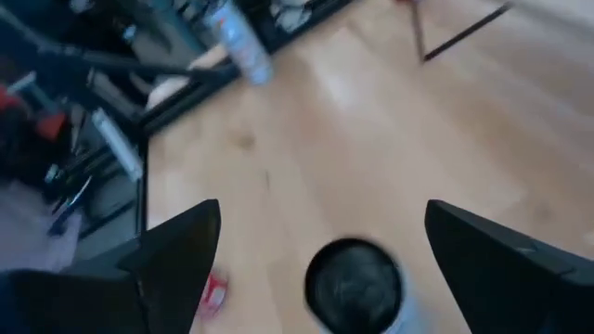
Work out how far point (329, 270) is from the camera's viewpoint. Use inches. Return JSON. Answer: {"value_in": 6.8}
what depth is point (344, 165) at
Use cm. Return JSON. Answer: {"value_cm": 39.6}
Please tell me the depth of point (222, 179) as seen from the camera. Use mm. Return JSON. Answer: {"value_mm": 489}
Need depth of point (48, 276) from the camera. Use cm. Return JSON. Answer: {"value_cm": 4.0}
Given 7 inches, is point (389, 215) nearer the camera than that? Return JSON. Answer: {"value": false}
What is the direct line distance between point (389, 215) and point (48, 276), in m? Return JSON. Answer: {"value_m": 0.326}
